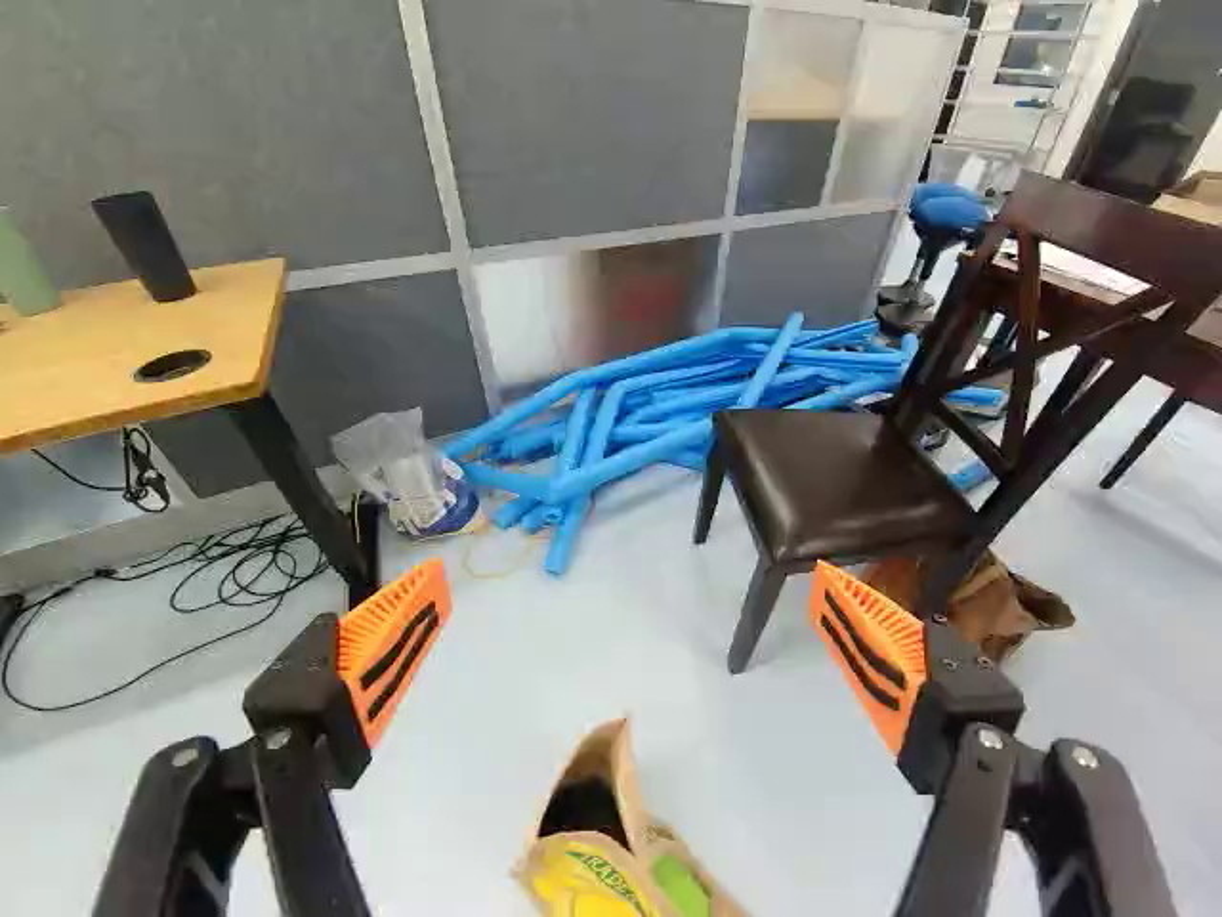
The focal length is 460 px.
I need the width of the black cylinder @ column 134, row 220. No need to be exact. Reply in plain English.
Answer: The estimated width of the black cylinder @ column 134, row 220 is 0.08m.
